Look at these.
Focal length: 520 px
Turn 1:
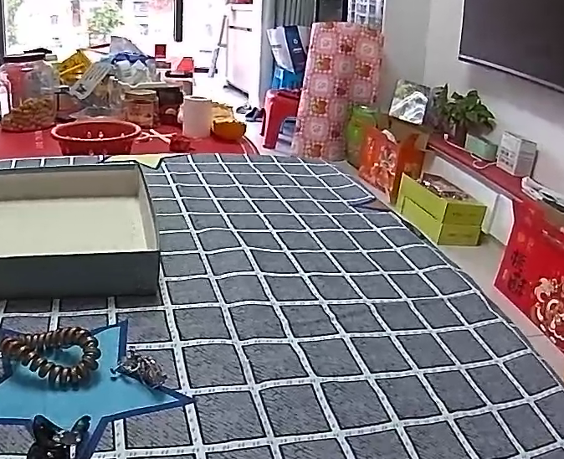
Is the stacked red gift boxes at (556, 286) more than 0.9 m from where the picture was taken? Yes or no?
Yes.

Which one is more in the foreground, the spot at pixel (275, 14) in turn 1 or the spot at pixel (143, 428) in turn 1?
spot at pixel (143, 428) in turn 1

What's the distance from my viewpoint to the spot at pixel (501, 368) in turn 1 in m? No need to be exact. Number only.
0.35

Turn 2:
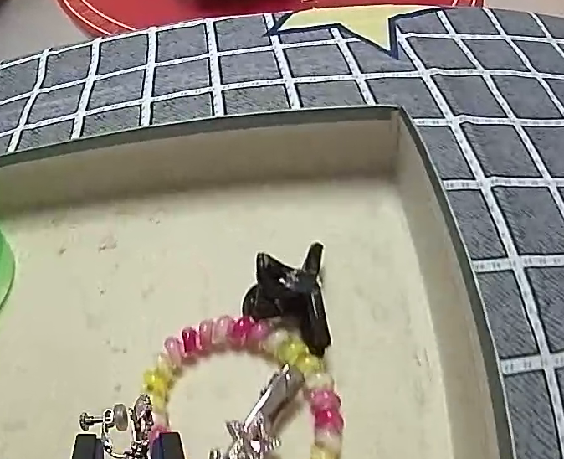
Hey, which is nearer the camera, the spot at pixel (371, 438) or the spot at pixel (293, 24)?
spot at pixel (371, 438)

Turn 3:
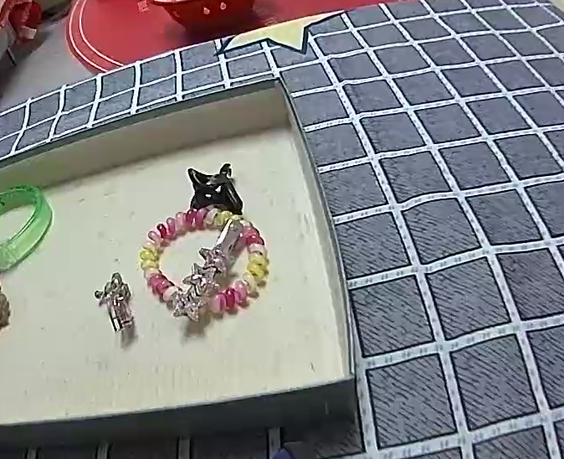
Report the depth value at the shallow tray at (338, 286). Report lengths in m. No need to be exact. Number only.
0.22

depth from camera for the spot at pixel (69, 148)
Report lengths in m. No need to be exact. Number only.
0.33

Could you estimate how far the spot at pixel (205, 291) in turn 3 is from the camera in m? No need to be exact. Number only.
0.25

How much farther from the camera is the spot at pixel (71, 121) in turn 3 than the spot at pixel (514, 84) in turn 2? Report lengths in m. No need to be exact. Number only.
0.14

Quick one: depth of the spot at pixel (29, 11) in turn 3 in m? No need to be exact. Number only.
2.03

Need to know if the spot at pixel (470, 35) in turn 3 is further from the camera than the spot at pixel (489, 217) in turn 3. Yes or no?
Yes.

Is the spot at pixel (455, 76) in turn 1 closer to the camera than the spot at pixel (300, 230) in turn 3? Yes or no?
No.

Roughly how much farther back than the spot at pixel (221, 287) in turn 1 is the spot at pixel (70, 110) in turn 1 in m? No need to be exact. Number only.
0.93

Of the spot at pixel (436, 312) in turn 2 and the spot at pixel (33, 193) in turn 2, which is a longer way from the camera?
spot at pixel (33, 193) in turn 2

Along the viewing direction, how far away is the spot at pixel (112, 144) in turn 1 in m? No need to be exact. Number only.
0.94

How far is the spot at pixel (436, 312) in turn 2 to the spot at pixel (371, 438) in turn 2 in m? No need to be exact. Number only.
0.05

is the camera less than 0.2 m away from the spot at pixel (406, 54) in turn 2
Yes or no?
No.

